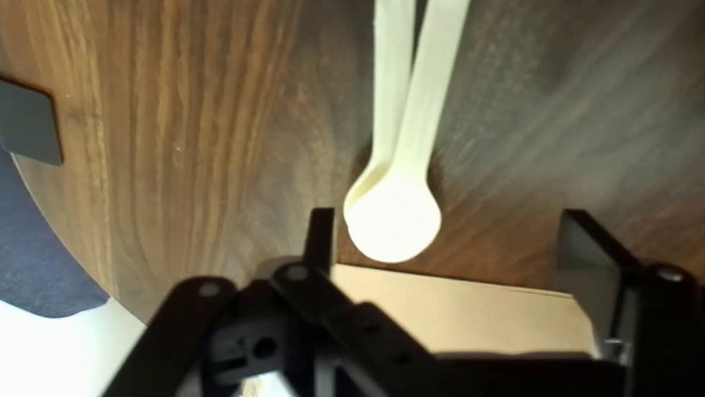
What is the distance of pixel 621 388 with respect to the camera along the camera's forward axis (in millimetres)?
89

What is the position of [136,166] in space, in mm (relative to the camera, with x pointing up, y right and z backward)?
(15, -97, -236)

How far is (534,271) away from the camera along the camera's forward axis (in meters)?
0.248

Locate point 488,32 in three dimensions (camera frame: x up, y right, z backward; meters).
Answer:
(0.048, 0.039, -0.150)

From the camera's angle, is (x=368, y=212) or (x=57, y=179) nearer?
(x=368, y=212)

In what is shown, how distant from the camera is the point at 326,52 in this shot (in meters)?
0.166

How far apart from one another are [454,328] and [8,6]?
22.2 centimetres

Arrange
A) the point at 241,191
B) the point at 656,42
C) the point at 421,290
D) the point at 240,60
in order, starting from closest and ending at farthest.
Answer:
the point at 656,42, the point at 240,60, the point at 241,191, the point at 421,290

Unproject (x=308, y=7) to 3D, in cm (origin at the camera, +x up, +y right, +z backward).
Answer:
(5.6, -1.3, -15.4)

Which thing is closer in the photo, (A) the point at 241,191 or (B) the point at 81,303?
(A) the point at 241,191

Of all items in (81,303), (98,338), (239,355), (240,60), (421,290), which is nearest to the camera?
(239,355)

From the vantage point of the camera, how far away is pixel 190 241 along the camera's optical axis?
28.7 centimetres

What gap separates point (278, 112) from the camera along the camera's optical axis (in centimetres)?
19.3

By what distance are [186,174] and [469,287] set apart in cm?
14.8

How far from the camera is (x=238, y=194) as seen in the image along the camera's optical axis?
242 mm

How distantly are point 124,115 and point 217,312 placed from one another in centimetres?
13.4

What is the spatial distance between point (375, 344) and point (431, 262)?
172mm

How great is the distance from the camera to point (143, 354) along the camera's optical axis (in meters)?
0.094

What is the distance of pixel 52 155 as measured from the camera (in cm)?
23.8

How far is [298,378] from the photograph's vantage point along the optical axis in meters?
0.118

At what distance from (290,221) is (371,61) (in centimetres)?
10.8

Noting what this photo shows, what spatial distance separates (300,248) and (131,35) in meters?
0.135

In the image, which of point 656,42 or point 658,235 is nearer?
point 656,42
